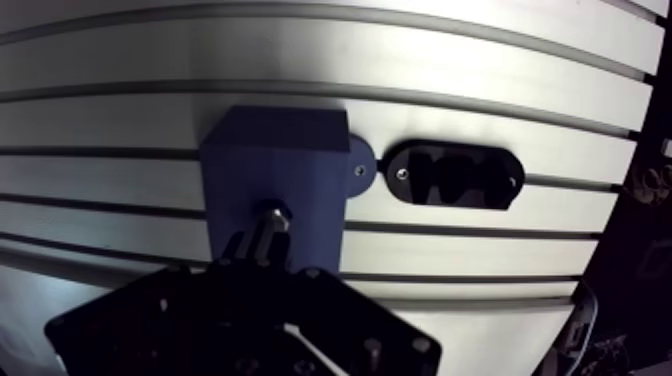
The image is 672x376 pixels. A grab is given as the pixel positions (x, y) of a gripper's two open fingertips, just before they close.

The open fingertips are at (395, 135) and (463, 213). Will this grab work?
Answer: No

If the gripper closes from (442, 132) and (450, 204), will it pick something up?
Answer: Yes

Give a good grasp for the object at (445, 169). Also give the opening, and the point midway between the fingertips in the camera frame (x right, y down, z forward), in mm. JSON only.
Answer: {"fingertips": [[446, 124], [449, 210]], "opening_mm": 65, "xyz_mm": [79, -20, 250]}

